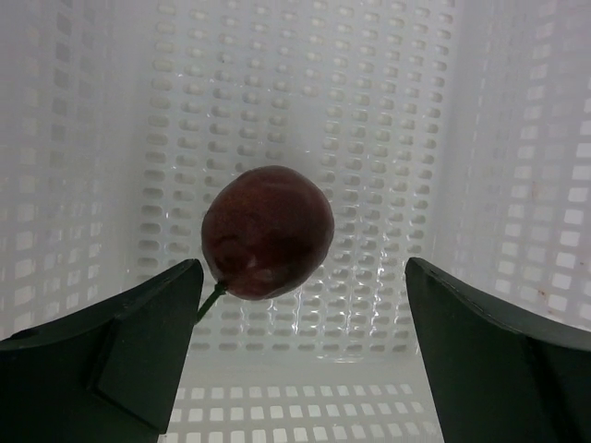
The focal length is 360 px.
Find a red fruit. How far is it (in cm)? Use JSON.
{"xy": [268, 228], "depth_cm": 15.1}
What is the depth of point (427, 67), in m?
0.218
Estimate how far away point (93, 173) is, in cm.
16.9
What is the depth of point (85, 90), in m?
0.157
